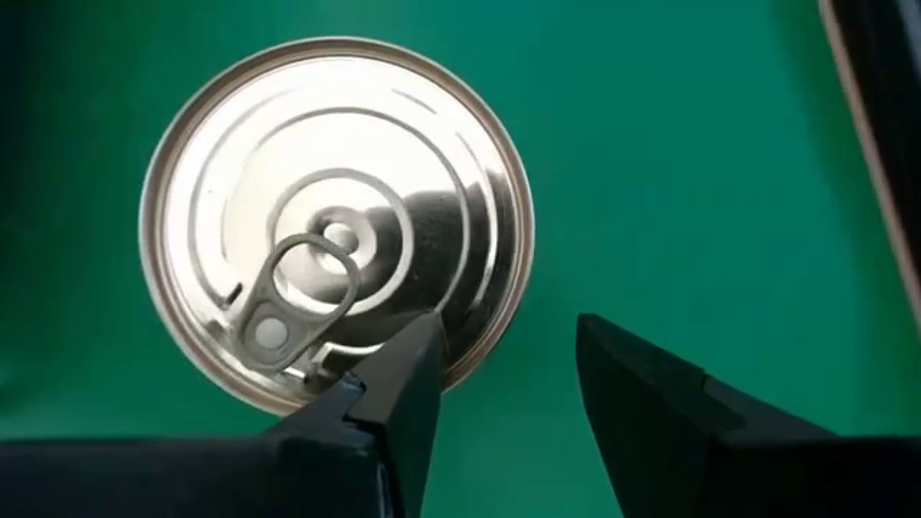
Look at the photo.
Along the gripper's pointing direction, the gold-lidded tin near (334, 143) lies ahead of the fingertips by 34 millimeters.
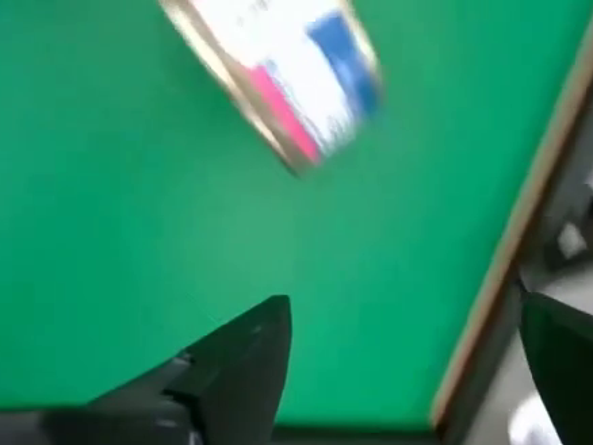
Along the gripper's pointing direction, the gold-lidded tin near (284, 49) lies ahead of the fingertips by 45 millimeters.
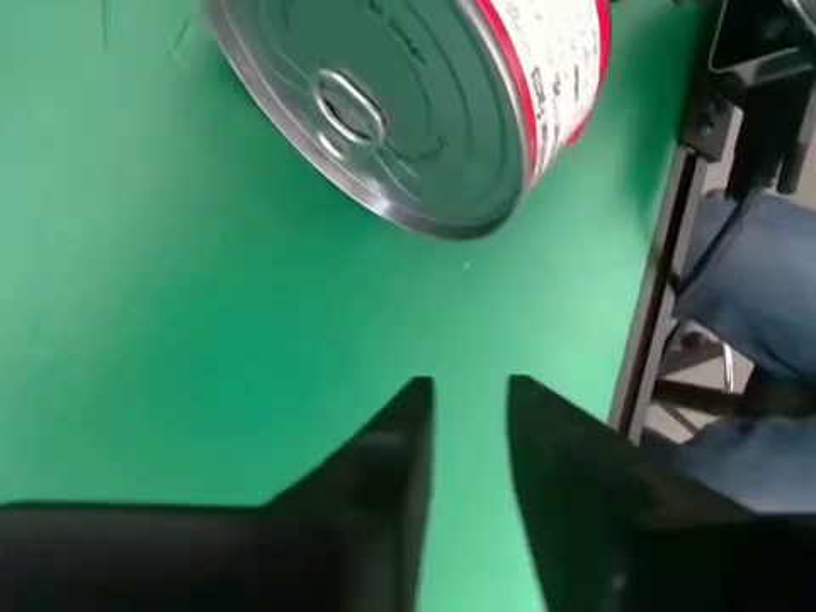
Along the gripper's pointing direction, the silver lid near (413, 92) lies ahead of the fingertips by 9 millimeters.
